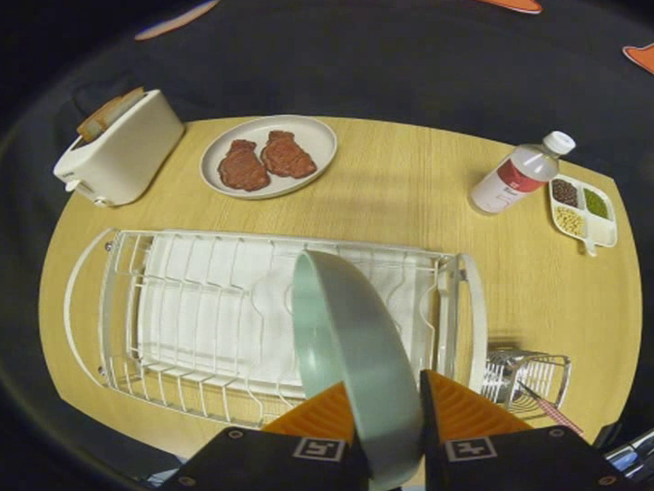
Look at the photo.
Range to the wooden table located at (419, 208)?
38.8cm

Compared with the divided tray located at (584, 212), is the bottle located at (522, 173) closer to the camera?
yep

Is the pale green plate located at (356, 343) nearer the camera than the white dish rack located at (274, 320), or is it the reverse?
the pale green plate

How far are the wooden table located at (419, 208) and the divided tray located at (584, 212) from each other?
30.0cm

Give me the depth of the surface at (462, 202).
39.0cm

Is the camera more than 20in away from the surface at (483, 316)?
nope

